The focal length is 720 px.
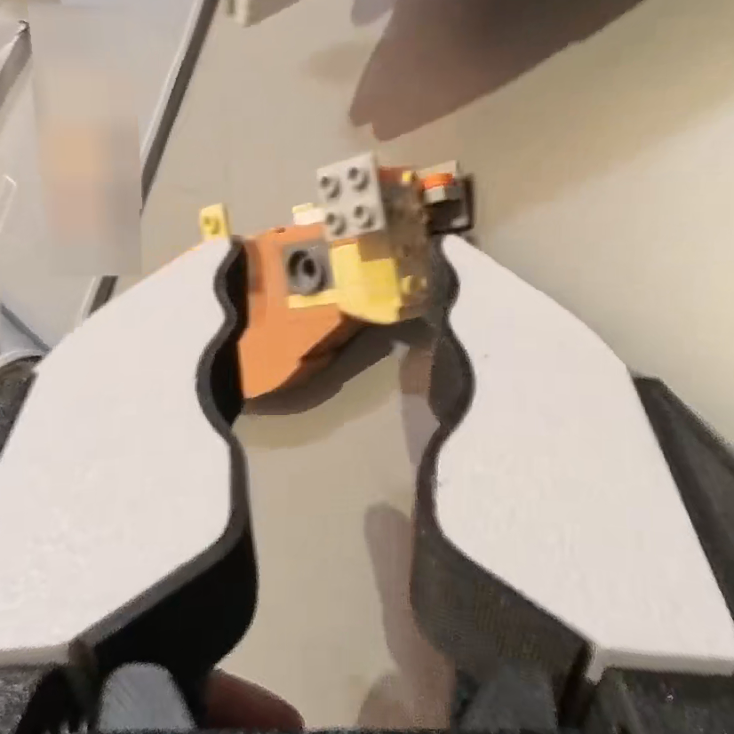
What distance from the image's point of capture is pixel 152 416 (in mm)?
86

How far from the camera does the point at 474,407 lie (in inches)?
3.49

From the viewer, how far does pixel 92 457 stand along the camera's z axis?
0.080 meters

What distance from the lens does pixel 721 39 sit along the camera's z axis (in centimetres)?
14.2

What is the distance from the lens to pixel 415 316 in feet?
0.543

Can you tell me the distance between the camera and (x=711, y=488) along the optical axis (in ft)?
0.264

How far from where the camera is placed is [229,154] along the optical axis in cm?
23.8

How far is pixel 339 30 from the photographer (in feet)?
0.692

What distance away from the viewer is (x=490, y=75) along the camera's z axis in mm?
175
